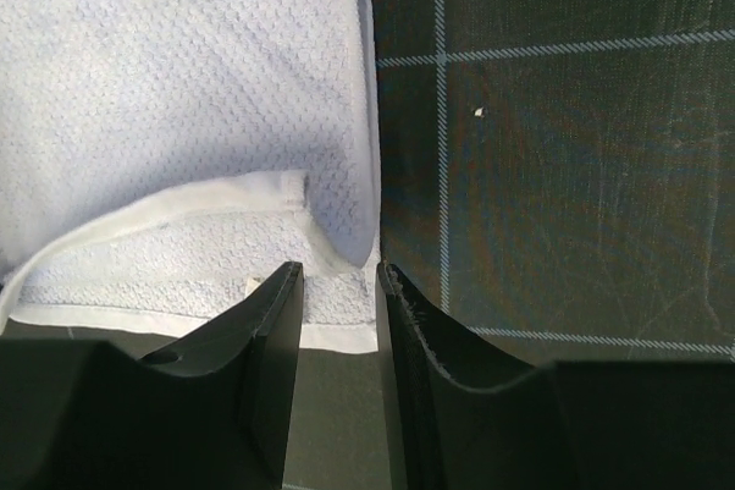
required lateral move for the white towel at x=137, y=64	left
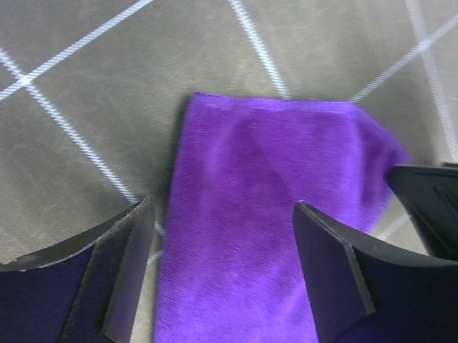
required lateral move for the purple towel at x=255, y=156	right
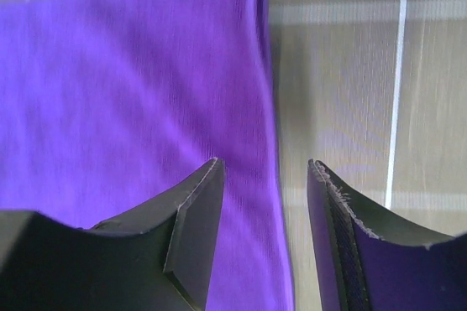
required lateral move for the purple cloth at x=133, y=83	left
